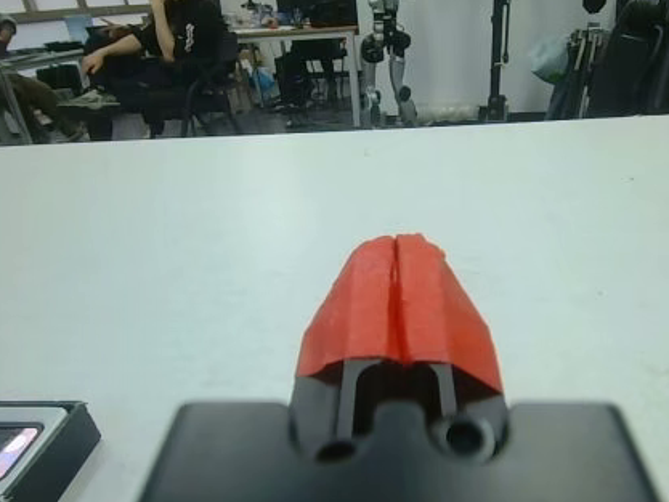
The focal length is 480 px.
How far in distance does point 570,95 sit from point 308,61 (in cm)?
215.5

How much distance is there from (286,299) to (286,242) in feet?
0.272

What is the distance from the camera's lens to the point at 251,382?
0.227 meters

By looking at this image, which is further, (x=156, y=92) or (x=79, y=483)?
(x=156, y=92)

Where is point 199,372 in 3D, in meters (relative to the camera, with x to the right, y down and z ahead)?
(-0.065, 0.060, 0.239)

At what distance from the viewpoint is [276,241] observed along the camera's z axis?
37.5 cm

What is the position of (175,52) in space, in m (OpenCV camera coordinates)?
(-0.813, -1.026, 2.702)

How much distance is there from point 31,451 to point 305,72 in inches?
160.45

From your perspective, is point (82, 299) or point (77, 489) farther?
point (82, 299)

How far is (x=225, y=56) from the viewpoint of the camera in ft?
9.160

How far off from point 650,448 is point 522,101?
3.500 m

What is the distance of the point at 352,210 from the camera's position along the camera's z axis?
16.54 inches

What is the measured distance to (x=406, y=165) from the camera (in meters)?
0.530

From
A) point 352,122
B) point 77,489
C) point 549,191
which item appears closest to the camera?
point 77,489

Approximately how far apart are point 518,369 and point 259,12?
4.120m

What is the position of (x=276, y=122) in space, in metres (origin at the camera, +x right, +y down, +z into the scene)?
(-0.425, -0.966, 3.811)

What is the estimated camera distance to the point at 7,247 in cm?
41.9

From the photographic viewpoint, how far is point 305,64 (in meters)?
3.954

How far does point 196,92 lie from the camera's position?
2.796 m

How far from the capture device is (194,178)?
0.553 meters

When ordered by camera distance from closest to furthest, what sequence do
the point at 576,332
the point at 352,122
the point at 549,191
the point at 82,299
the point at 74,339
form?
the point at 576,332
the point at 74,339
the point at 82,299
the point at 549,191
the point at 352,122

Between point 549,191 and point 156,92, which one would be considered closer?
point 549,191

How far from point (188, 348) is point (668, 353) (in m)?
0.240
